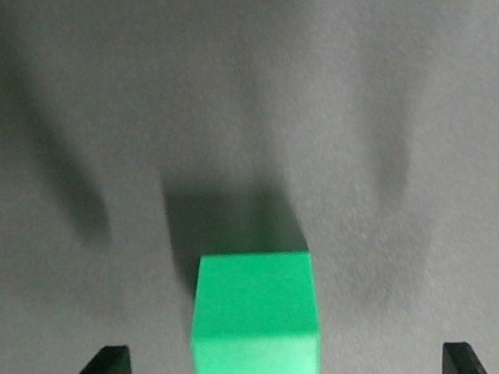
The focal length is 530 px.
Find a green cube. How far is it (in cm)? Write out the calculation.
Position in the image: (255, 340)
Endpoints: (192, 338), (318, 333)
Span in pixels = sqrt((318 - 192)^2 + (338 - 333)^2) = 126 px
Actual span ≈ 3.2 cm
Distance from the camera = focal length * actual span / span in pixels = 530 * 3.2 / 126 = 13.5 cm
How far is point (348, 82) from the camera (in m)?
0.138
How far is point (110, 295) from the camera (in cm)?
16.6
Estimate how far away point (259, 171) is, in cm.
14.9
